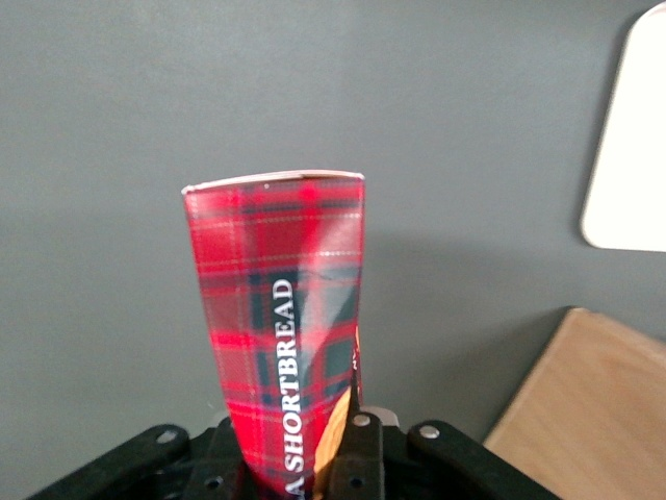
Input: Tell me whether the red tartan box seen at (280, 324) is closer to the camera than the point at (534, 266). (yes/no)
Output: Yes
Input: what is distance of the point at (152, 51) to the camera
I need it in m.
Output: 0.423
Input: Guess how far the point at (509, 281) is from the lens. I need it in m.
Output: 0.518
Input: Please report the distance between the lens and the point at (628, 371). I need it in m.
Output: 0.421
